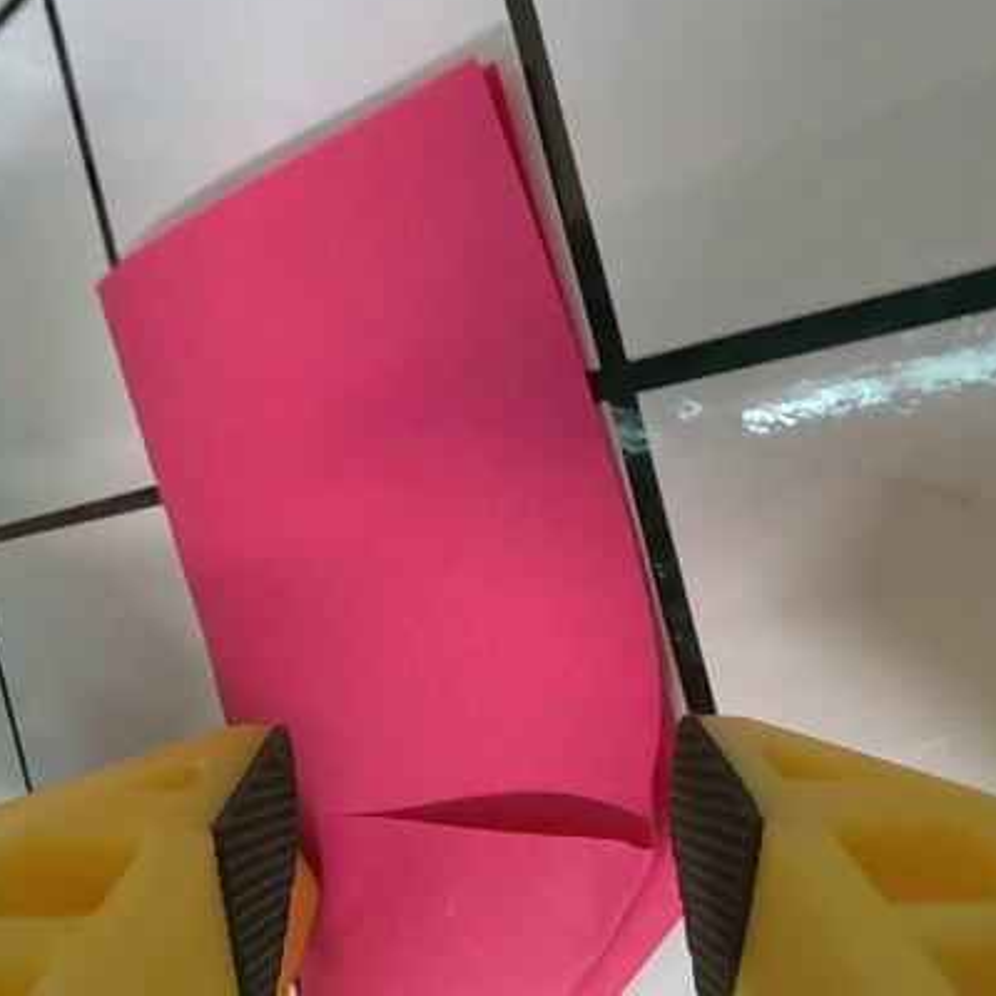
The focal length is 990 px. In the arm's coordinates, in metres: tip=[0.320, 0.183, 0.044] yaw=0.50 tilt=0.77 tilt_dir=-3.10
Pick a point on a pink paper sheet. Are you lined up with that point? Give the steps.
Pink paper sheet: pixel (349, 354)
Spot straight below the gripper: (665, 659)
Error right in the image ≈ -0.052 m
Error up in the image ≈ 0.035 m
Image right, in the arm's axes = (cos(yaw), sin(yaw)) = (cos(0.50), sin(0.50)) = (0.878, 0.479)
Image up, in the arm's axes = (-sin(yaw), cos(yaw)) = (-0.479, 0.878)
Move = error right × image right + error up × image up = -0.052 × (0.878, 0.479) + 0.035 × (-0.479, 0.878) = (-0.062, 0.006) m
New position = tip + move = (0.320, 0.183) + (-0.062, 0.006) = (0.258, 0.189) m
Distance to move = √((-0.062)² + 0.006²) = 0.062 m
Lined up (within 0.02 m)? 0.062 ≥ 0.02, so no
